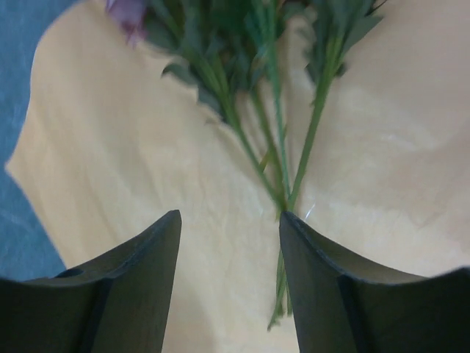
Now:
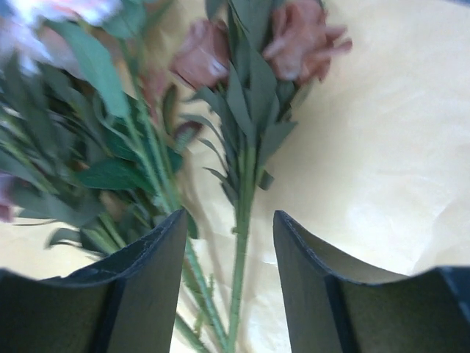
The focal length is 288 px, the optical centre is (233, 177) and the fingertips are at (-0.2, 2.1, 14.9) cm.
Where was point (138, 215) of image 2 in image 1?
[238, 65]
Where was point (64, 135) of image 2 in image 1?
out of view
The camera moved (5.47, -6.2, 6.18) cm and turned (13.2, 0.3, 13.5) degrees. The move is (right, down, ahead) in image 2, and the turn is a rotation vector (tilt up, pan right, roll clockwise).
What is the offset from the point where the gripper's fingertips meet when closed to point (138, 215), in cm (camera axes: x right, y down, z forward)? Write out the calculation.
Match in image 1: (238, 65)
Lens distortion: small
With the camera's turn undone = (238, 65) rotated by (-13.2, -0.3, -13.5) degrees = (219, 138)
Disparity in x = 219 - 138 = 81 px
Pixels from centre = 219 - 233 = -14 px
Depth = (focal length · move right - pixels from centre · move ahead) / disparity = (288 · 5.47 - (-14) · 6.18) / 81 = (1575.36 - (-86.52)) / 81 = 1661.88 / 81 = 20.5 cm
Right of the camera = (x - centre x) · depth / focal length = (138 - 233) · 20.5 / 288 = -6.8 cm
Down from the camera = (y - centre y) · depth / focal length = (215 - 177) · 20.5 / 288 = 2.7 cm
From the fingertips = (right, down, depth) - fingertips = (-6.8, 2.7, 20.5) - (-0.2, 2.1, 14.9) = (-6.6, 0.6, 5.6) cm
Between the fingers? no
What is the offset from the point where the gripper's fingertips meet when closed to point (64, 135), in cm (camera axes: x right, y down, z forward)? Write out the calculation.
Match in image 1: out of view, so can't triangulate
Estimated depth ≈ 18.9 cm
Right of the camera = (x - centre x) · depth / focal length = (64 - 233) · 18.9 / 288 = -11.1 cm
Down from the camera = (y - centre y) · depth / focal length = (135 - 177) · 18.9 / 288 = -2.8 cm
From the fingertips = (right, down, depth) - fingertips = (-11.1, -2.8, 18.9) - (-0.2, 2.1, 14.9) = (-10.9, -4.9, 4.0) cm
Between the fingers? no
